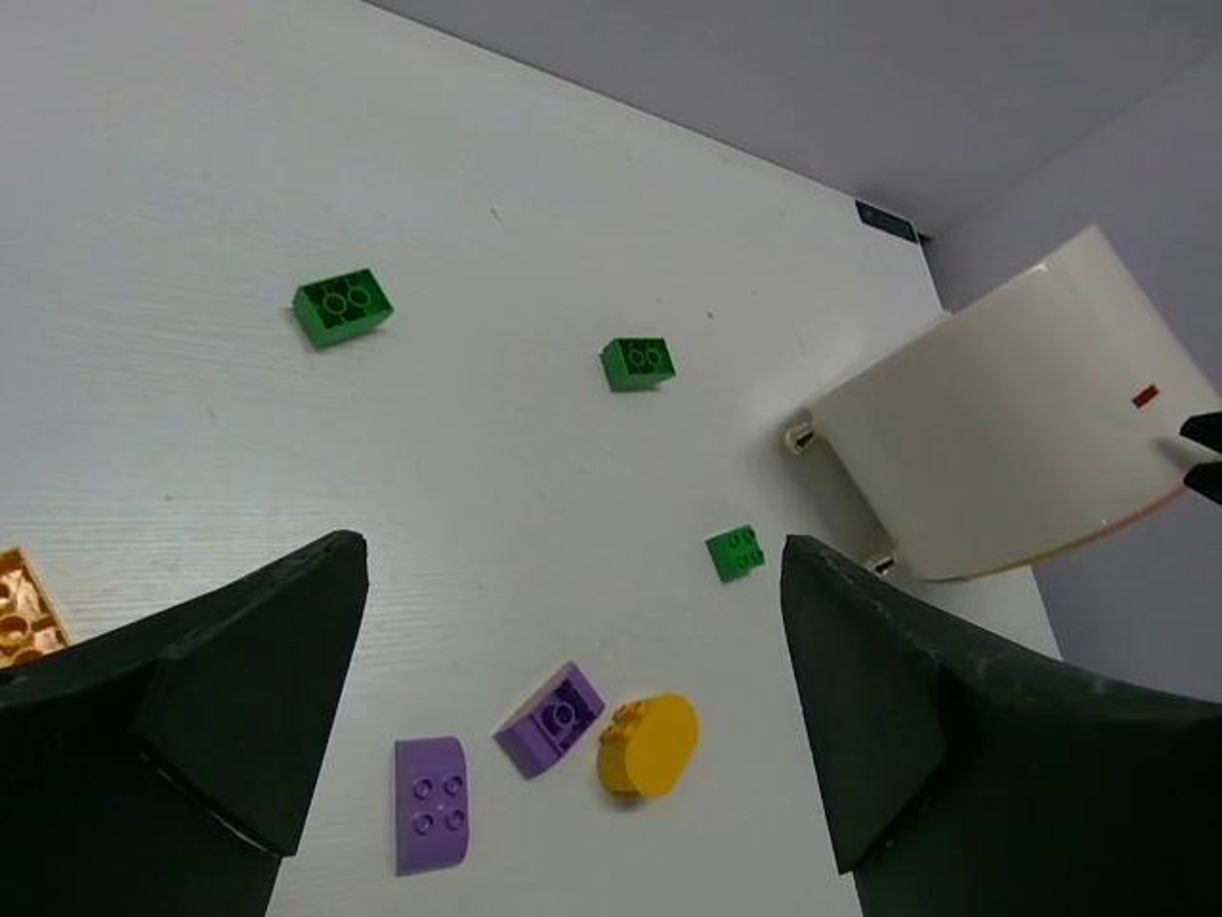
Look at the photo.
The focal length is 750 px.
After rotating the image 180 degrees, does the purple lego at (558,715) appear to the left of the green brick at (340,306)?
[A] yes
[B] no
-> A
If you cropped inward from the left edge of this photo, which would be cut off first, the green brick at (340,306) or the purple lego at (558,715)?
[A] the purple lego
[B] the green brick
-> B
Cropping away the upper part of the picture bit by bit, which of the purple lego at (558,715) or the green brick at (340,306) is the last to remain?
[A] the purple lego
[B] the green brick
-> A
